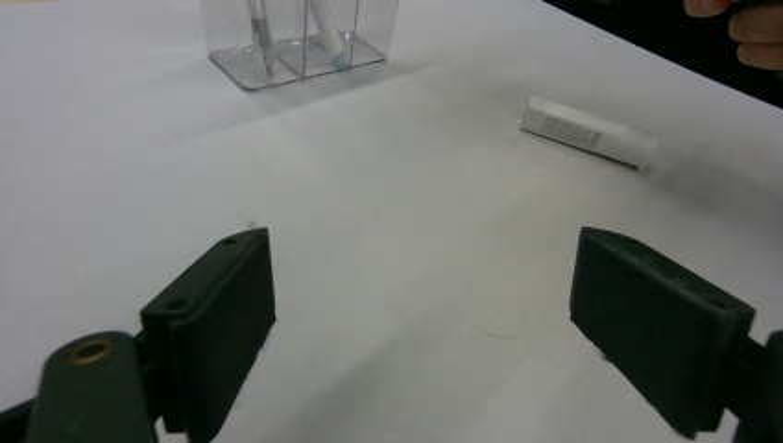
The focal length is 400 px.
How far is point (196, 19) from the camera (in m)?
0.320
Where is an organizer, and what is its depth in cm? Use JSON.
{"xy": [281, 41], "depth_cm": 24.9}
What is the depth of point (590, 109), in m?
0.335
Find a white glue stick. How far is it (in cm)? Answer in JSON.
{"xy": [553, 120], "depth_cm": 27.6}
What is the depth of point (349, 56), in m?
0.296
